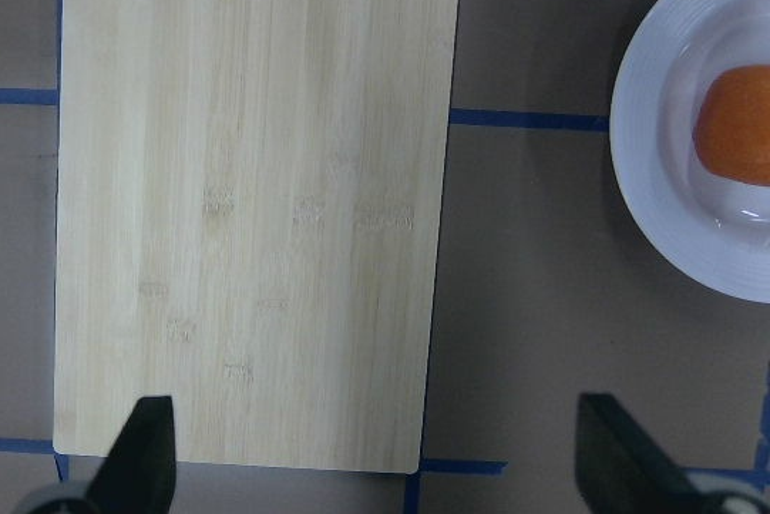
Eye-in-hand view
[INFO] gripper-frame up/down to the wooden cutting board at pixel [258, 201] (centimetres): 1.1 up
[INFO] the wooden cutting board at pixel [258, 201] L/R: left
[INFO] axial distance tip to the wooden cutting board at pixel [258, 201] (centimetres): 26.2
